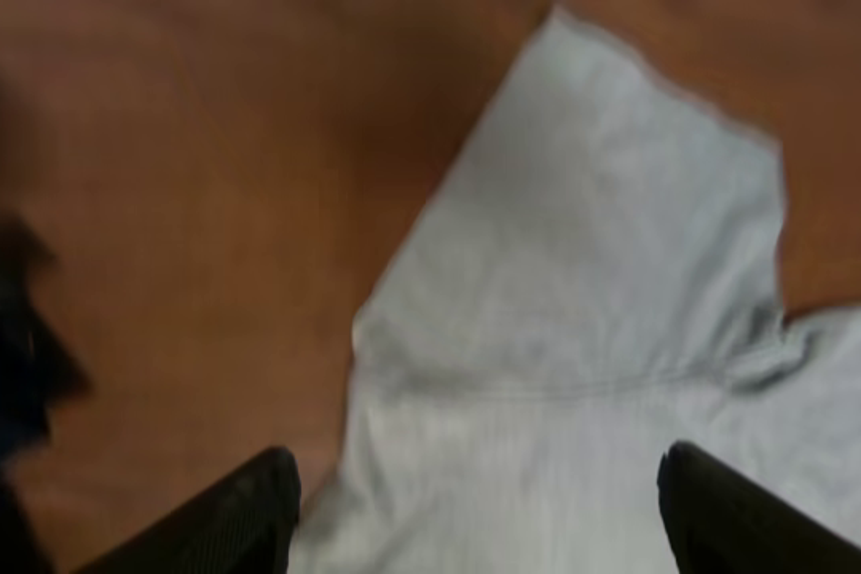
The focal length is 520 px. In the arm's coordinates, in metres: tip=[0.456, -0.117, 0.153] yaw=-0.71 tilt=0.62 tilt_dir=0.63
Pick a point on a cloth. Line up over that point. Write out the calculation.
Cloth: pixel (570, 337)
Spot straight below the gripper: (424, 403)
Gap right in the picture ≈ 0.073 m
Gap up in the picture ≈ 0.034 m
Picture right, in the arm's axes = (cos(yaw), sin(yaw)) = (cos(-0.71), sin(-0.71)) = (0.758, -0.652)
Picture up, in the arm's axes = (-sin(yaw), cos(yaw)) = (0.652, 0.758)
Move = gap right × picture right + gap up × picture up = 0.073 × (0.758, -0.652) + 0.034 × (0.652, 0.758) = (0.078, -0.022) m
Goal = tip + move = (0.456, -0.117) + (0.078, -0.022) = (0.534, -0.139) m
Length of the move = √(0.078² + (-0.022)²) = 0.081 m
Already lined up (within 0.02 m)? 0.081 ≥ 0.02, so no
